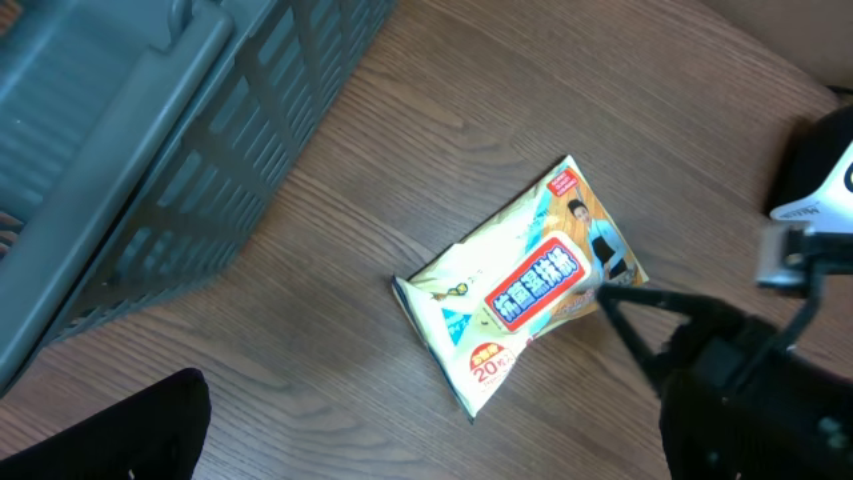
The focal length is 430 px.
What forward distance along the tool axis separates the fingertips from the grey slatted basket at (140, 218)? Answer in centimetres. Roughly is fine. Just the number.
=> 7
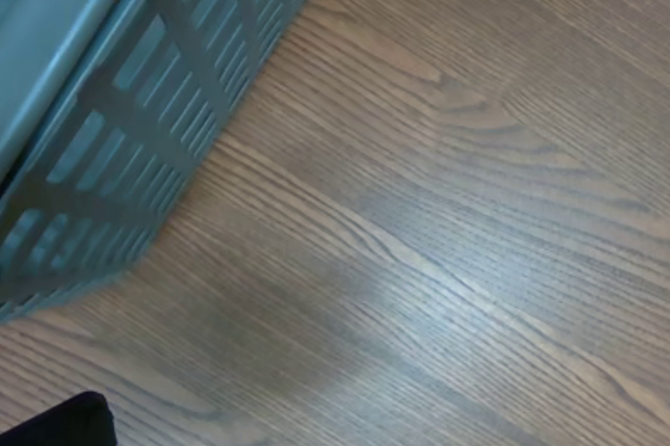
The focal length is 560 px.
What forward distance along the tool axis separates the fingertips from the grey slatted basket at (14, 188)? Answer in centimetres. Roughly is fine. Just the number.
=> 6
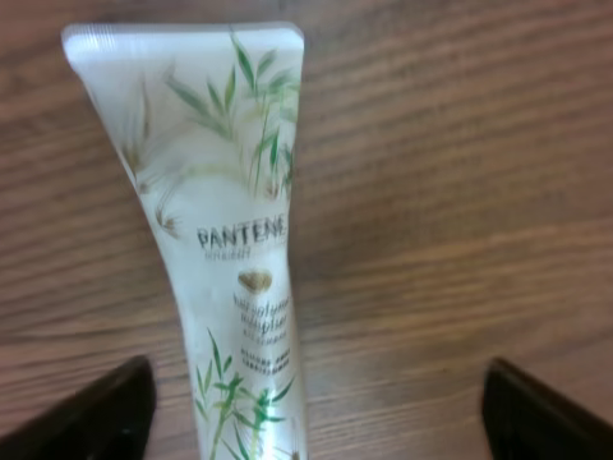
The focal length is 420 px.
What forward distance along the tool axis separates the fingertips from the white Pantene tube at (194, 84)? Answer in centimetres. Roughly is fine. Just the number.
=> 6
